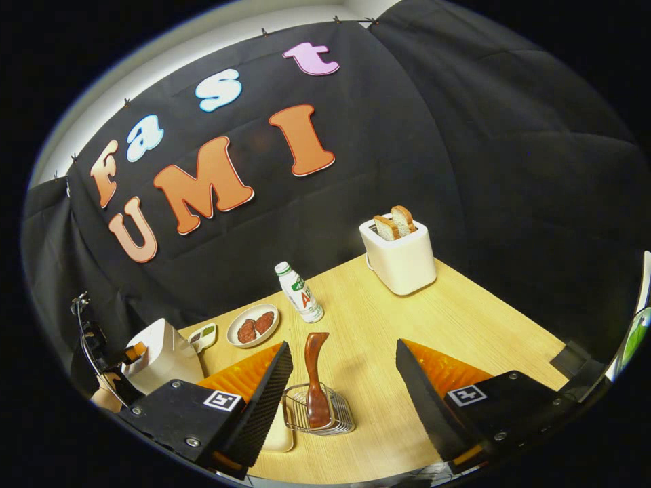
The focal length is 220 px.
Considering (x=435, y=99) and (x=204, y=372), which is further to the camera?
(x=435, y=99)

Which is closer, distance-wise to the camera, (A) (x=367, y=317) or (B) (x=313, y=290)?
(A) (x=367, y=317)

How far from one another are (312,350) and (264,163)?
68.2 cm

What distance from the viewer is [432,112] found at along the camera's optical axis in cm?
63.3

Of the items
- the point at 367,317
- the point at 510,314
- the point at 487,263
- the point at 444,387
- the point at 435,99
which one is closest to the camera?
the point at 444,387

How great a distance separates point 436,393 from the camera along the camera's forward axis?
6.6cm

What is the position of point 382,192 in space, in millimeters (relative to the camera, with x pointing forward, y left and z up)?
(777, -210, 221)

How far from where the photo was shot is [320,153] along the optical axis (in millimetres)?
709

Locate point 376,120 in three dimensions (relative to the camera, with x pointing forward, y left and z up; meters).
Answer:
(0.676, -0.180, 0.522)

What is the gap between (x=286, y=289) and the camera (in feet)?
1.642

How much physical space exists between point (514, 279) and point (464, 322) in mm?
562

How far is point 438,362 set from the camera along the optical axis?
96mm

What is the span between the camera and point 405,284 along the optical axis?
1.488 ft

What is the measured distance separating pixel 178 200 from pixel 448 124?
1.077 metres

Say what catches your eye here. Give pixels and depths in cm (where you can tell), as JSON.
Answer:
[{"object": "pale dish", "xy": [280, 434]}, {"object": "small dish", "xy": [203, 333], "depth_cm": 68.3}, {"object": "wire chopstick holder", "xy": [327, 416]}, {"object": "cooker", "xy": [164, 356]}, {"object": "white toaster", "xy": [399, 254], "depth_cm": 42.5}, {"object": "brown wooden spoon", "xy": [314, 372], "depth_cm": 23.5}]

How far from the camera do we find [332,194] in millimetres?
764

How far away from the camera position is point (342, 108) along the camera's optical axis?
0.654 metres

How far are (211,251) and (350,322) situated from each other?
0.615 metres
